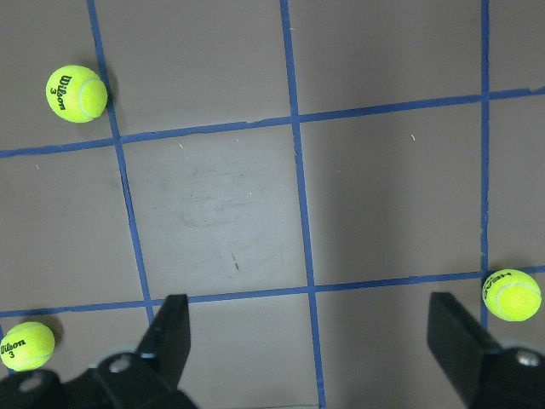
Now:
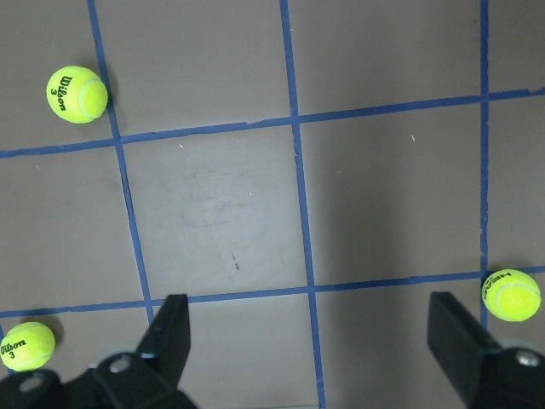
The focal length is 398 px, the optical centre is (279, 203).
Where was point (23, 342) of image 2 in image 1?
[23, 342]
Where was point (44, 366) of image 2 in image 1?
[44, 366]
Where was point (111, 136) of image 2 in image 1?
[110, 136]
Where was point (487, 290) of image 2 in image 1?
[487, 290]
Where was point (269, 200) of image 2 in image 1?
[269, 200]
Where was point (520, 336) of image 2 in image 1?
[521, 336]
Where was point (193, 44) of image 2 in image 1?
[193, 43]
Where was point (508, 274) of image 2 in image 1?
[509, 274]
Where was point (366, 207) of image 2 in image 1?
[366, 207]
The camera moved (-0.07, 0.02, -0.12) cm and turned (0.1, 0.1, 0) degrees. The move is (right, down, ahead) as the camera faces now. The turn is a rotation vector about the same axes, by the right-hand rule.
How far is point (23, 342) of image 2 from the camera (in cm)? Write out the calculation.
In image 1: (23, 342)
Lens distortion: small
Corrected for the turn = (23, 342) rotated by (-0.1, -0.1, 0) degrees = (22, 343)
Disparity in x = 22 - 23 = -1 px, too small to triangulate
Depth by eye ≈ 53.7 cm
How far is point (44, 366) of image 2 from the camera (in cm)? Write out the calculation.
In image 1: (44, 366)
Lens distortion: small
Corrected for the turn = (44, 366) rotated by (-0.1, -0.1, 0) degrees = (43, 367)
Disparity in x = 43 - 44 = -1 px, too small to triangulate
Depth by eye ≈ 60.6 cm
